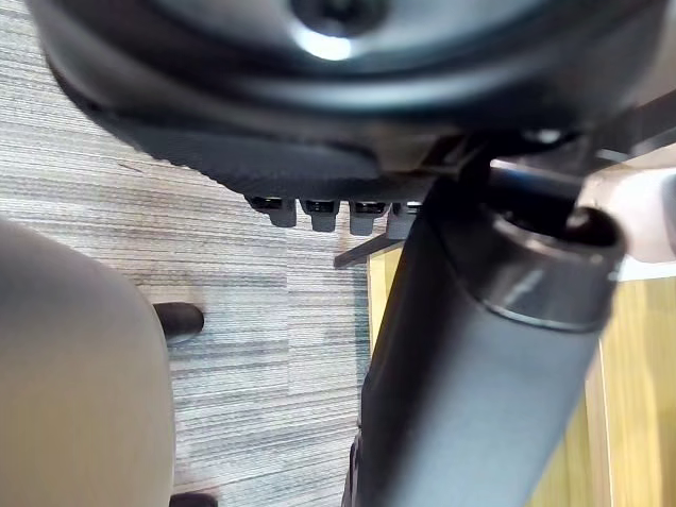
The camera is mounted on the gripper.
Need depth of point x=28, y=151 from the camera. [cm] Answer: 46.6 cm or so.
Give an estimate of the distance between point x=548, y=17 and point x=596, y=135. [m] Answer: Best guess: 0.017 m.
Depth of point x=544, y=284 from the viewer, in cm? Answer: 3.6 cm.
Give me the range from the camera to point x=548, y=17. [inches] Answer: The camera is 1.4 in from point x=548, y=17.
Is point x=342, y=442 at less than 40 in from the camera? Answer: Yes
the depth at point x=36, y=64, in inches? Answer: Somewhere near 19.0 in.
